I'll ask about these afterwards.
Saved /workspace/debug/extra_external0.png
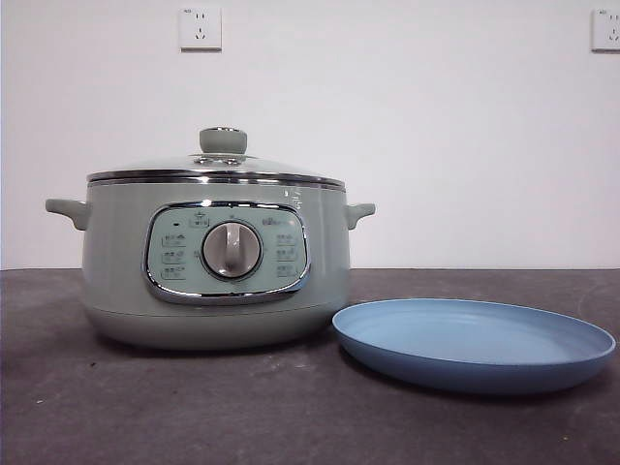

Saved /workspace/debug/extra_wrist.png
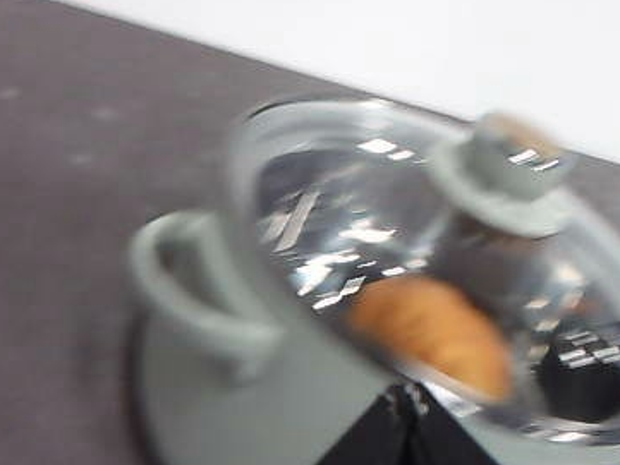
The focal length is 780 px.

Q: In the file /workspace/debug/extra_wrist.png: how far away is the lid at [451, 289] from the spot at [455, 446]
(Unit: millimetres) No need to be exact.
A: About 277 millimetres.
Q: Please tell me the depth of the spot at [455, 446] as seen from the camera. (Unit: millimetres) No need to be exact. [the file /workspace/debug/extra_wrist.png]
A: About 103 millimetres.
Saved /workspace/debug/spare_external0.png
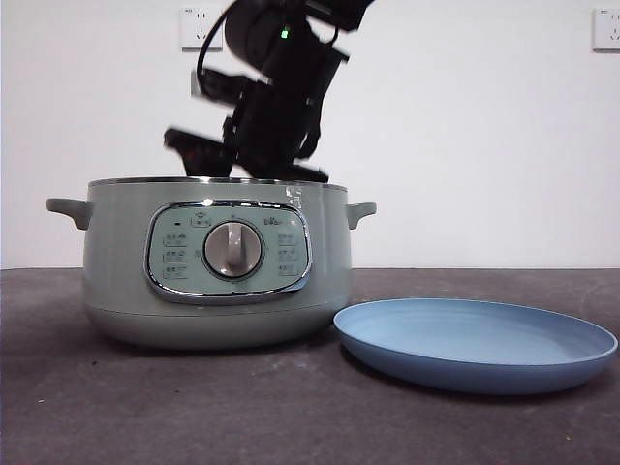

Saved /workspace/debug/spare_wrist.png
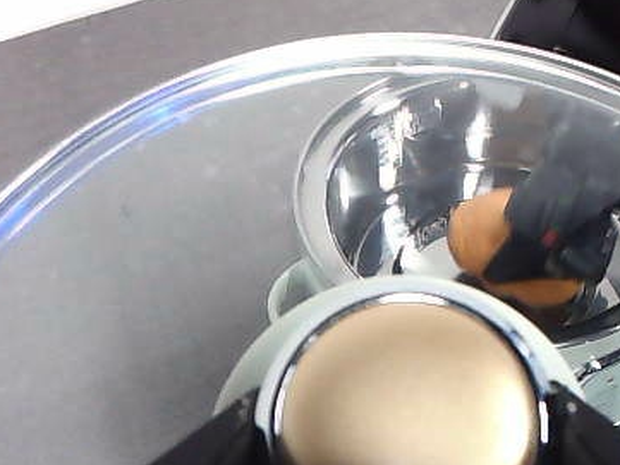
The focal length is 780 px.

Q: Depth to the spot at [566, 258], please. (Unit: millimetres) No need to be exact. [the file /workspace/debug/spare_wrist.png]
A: About 300 millimetres.
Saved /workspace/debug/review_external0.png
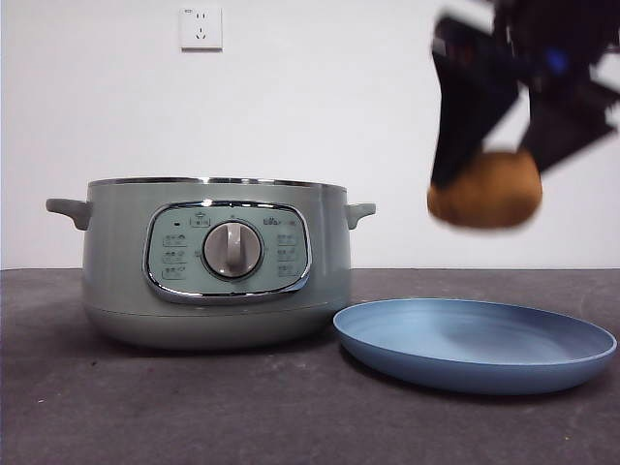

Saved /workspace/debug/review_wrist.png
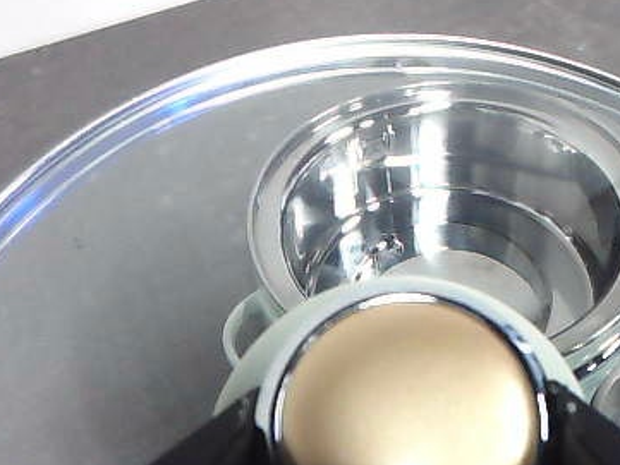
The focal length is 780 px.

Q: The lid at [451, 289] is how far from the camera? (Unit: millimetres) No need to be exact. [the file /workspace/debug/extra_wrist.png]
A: About 376 millimetres.
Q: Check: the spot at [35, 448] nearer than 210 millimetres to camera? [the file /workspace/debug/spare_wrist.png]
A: No.
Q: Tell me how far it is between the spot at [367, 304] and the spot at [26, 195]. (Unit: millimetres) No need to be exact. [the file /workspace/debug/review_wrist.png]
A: About 94 millimetres.
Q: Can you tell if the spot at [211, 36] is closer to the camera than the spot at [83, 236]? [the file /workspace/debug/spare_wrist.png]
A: No.
